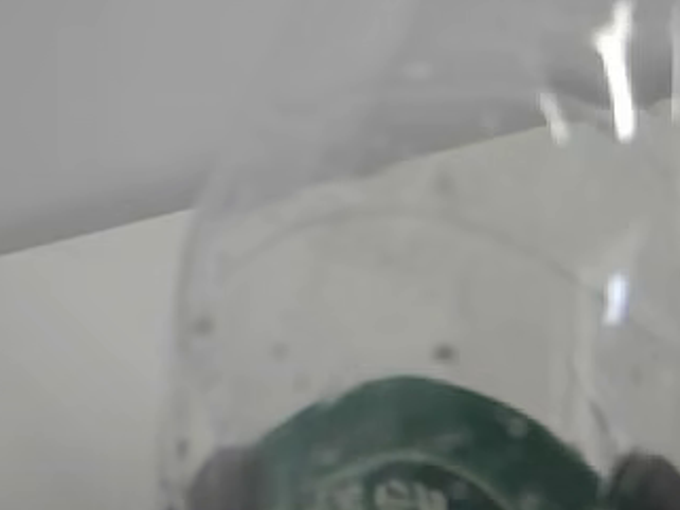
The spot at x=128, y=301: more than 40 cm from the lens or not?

no

